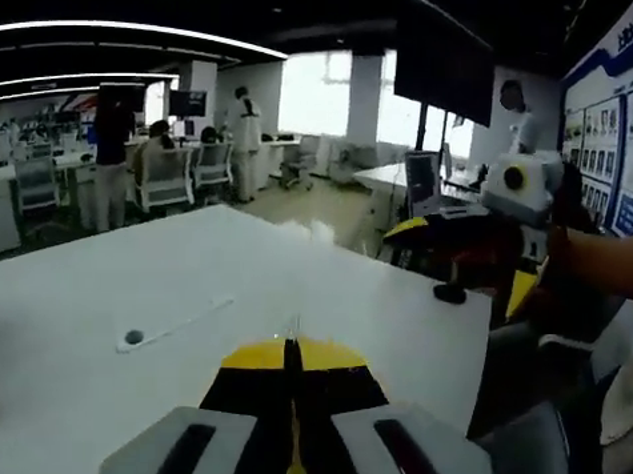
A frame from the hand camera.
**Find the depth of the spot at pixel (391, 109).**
It's about 4.535 m away.

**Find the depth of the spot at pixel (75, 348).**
It's about 0.373 m away.

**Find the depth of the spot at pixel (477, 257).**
It's about 0.278 m away.

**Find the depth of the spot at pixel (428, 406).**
It's about 0.400 m away.

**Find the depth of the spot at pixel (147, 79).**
It's about 5.320 m away.

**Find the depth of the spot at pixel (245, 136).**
It's about 3.411 m away.

